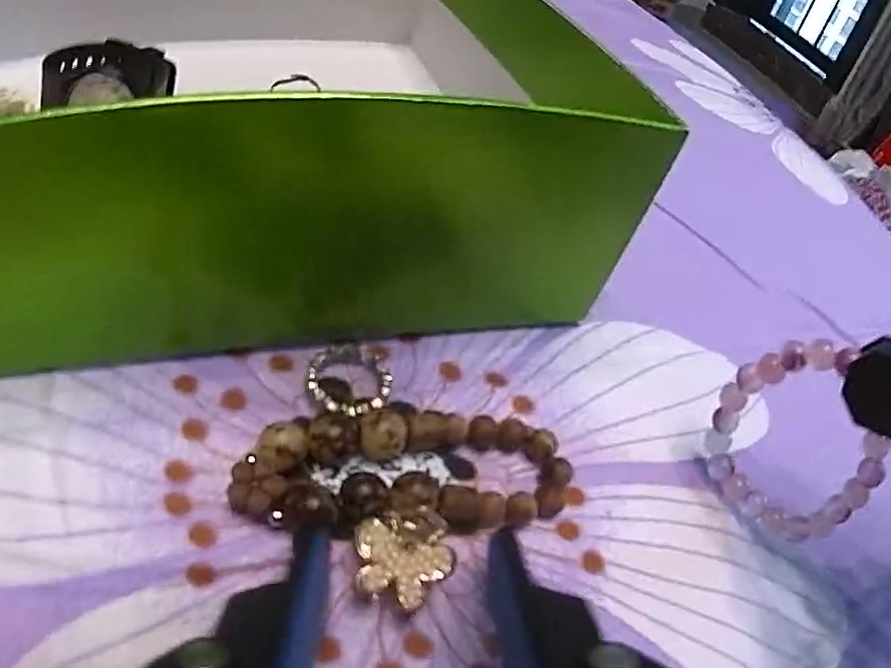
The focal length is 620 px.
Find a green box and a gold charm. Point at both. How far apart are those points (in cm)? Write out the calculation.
Green box: pixel (191, 222), depth ~ 11.8 cm
Gold charm: pixel (402, 553), depth ~ 12.3 cm
Difference in the image plane ~ 8.0 cm
Depth difference = 12.3 - 11.8 = 0.5 cm
Total distance = sqrt(difference in the image plane**2 + depth difference**2) = sqrt(8.0**2 + 0.5**2) = 8.0 cm
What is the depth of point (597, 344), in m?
0.19
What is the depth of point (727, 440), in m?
0.16
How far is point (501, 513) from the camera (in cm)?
14.0
